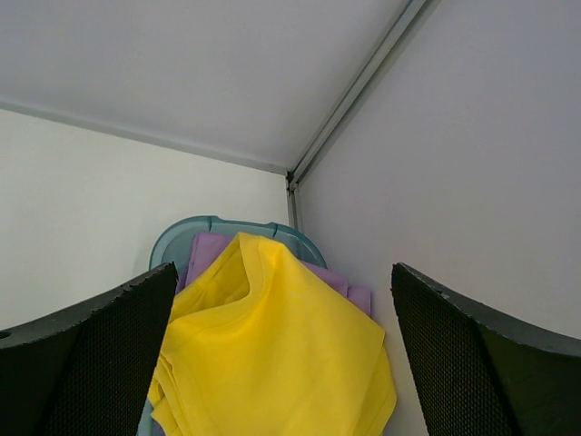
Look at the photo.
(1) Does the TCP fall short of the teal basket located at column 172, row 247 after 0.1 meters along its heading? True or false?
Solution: true
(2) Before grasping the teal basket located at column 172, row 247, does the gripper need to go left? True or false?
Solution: true
